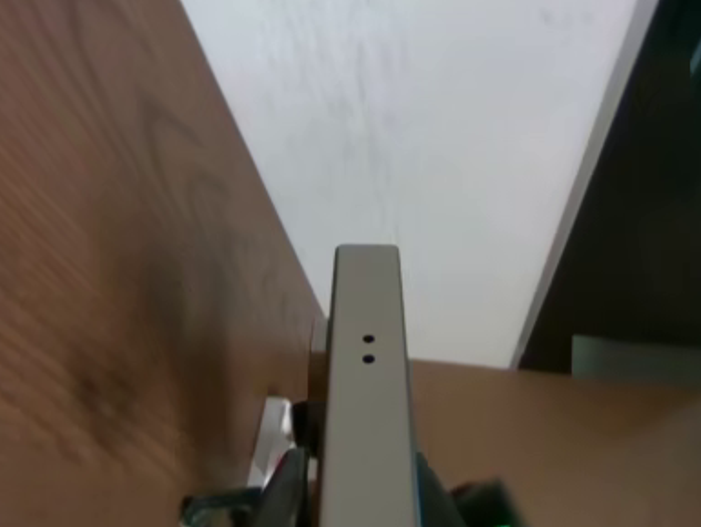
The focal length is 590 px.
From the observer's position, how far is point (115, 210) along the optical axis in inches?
17.09

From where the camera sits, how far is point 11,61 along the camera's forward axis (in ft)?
1.066

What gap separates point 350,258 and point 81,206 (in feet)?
1.082

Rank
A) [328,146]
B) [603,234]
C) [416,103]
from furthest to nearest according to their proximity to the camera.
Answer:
[603,234], [328,146], [416,103]

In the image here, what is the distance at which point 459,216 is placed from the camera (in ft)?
2.359

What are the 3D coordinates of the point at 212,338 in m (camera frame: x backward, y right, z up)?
(-0.625, -0.144, -0.078)

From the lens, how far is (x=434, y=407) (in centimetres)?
118.3

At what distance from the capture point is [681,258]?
76.0cm

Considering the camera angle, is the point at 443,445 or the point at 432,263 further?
the point at 443,445

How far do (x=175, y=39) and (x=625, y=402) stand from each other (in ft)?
3.402

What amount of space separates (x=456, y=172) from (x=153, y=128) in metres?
0.317

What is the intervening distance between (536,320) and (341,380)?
931 millimetres

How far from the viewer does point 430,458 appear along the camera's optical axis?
1139mm

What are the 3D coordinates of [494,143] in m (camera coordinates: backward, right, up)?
(-0.587, 0.144, 0.120)

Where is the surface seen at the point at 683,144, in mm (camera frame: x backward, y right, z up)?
(-569, 329, 117)

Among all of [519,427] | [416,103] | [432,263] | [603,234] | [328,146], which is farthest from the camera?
[519,427]

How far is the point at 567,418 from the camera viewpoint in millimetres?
1130

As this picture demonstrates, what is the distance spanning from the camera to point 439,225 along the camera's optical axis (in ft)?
2.442

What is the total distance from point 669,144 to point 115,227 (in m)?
0.512

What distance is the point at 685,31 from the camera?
17.83 inches

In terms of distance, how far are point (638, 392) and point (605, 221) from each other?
587mm

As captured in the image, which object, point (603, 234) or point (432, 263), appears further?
point (432, 263)

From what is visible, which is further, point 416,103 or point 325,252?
point 325,252
